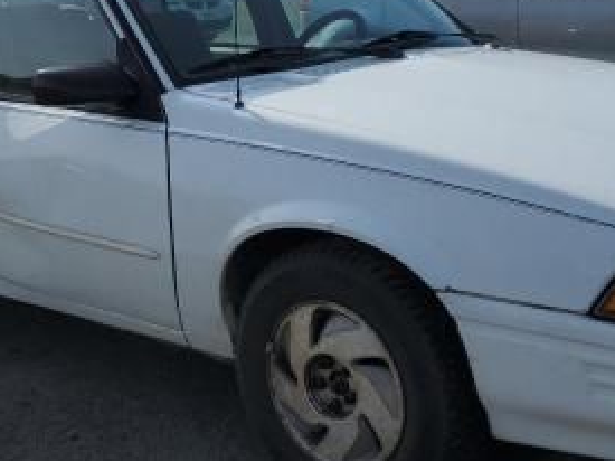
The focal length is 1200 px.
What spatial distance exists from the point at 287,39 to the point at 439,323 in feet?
4.57

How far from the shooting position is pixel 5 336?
4.91m

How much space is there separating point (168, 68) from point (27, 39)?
750mm

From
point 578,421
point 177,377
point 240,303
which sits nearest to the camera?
point 578,421

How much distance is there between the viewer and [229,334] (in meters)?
3.51

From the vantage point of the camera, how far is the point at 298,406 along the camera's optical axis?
3309 mm

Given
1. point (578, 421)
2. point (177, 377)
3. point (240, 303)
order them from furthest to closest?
point (177, 377), point (240, 303), point (578, 421)

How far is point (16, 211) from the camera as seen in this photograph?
3980mm

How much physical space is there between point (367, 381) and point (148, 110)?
1075mm

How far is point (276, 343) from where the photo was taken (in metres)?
3.29

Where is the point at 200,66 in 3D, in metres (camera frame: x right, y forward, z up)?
(-0.33, 3.68, 0.51)

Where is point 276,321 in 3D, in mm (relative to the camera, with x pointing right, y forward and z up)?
(-85, 3254, -245)

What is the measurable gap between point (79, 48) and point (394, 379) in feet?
5.31

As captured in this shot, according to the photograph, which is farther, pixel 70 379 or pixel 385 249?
pixel 70 379

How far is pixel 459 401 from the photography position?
2.94 metres

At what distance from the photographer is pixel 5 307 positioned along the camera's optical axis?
17.4 feet

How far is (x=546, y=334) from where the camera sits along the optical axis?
108 inches

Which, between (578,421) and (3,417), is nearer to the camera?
(578,421)

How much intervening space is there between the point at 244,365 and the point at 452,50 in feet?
4.83

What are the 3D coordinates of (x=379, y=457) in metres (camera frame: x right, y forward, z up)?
(0.19, 3.15, -0.60)

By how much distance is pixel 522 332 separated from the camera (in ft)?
9.06

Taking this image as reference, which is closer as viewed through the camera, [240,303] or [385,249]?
[385,249]

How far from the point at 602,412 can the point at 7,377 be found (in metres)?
2.49
